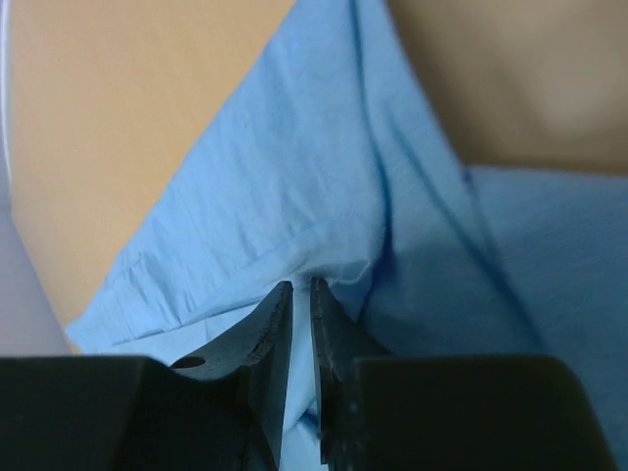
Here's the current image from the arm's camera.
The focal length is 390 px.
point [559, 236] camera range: 8 cm
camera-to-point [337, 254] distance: 12 cm
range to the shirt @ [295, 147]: 13 cm
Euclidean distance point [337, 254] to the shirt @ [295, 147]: 4 cm
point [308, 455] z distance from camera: 17 cm
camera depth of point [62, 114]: 28 cm
